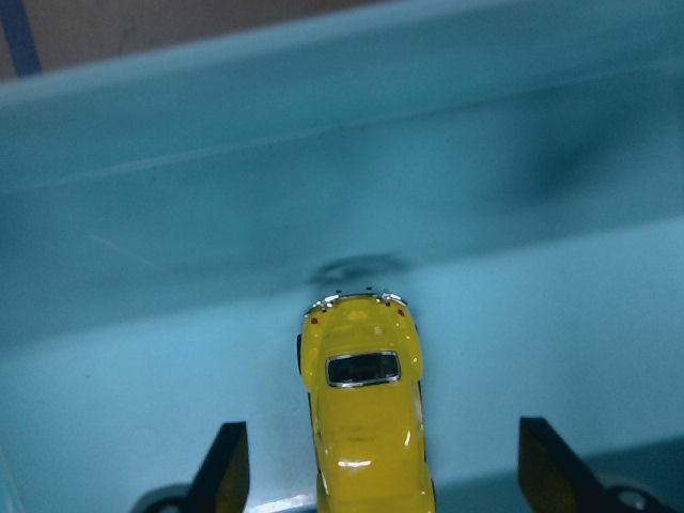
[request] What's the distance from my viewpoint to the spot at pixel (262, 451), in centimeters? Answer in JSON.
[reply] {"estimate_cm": 21.6}
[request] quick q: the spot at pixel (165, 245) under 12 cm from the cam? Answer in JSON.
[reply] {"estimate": false}
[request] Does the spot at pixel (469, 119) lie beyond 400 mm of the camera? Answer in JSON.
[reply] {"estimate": false}
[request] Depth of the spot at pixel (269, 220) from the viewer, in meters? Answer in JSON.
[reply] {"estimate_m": 0.201}
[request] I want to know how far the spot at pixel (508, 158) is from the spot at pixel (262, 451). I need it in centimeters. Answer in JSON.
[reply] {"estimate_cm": 16.2}
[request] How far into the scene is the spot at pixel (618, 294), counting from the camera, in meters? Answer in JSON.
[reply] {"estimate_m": 0.205}
